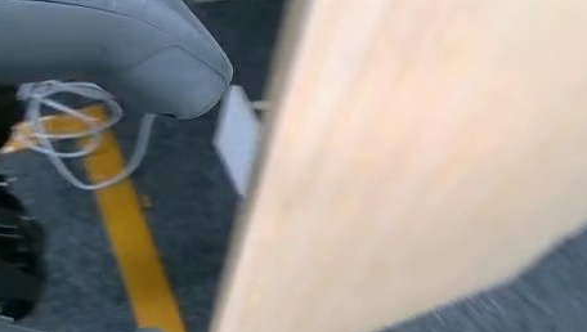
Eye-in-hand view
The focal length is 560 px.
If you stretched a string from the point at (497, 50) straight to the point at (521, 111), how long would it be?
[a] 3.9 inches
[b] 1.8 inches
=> a
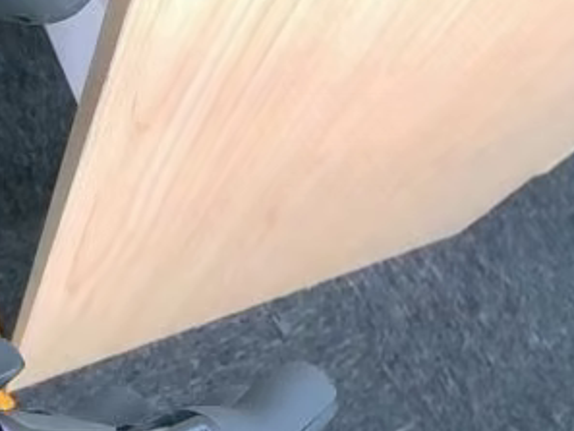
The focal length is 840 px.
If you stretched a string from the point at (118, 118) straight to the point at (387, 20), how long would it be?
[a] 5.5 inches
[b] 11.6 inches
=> a
